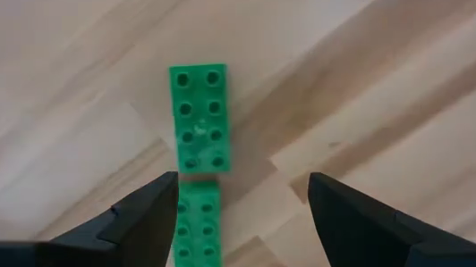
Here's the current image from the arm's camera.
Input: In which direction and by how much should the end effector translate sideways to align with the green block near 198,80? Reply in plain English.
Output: My estimate is 0.024 m left.
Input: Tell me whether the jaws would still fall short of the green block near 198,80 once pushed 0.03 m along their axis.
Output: Yes.
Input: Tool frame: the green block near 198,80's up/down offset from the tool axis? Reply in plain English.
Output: 0.029 m up.
